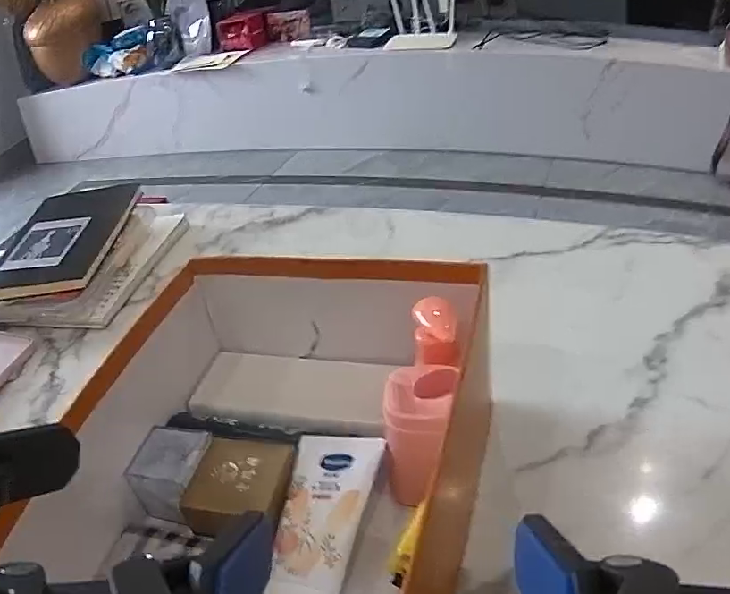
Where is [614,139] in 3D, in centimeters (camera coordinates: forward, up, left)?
(168.7, 43.6, -66.2)

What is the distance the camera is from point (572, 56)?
1.61 meters

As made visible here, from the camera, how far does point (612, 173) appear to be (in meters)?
1.68

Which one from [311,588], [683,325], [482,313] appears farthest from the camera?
[683,325]

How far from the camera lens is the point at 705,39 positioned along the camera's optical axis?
1.66 meters

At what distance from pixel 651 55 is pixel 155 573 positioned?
1819mm

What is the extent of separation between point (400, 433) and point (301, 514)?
0.237ft

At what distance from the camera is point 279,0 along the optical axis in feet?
6.80

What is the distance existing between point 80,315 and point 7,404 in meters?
0.12

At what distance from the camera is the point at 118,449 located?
0.39 metres

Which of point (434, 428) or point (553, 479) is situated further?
point (553, 479)

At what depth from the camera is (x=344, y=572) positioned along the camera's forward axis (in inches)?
13.27

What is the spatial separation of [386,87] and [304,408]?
1555 mm

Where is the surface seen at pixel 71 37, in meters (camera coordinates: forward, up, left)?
(2.159, 0.967, 1.068)

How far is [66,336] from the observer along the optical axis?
625mm

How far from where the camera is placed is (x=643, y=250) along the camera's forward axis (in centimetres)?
61.3

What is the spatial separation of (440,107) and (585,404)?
4.926 ft

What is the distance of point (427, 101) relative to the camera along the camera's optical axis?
71.87 inches

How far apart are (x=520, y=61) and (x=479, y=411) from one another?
1.50 metres

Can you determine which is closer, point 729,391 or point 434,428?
point 434,428

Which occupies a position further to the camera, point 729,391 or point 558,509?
point 729,391

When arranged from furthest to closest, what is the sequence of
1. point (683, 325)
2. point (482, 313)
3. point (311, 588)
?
point (683, 325) > point (482, 313) > point (311, 588)

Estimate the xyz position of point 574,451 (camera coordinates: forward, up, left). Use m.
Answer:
(0.420, -0.100, -0.138)
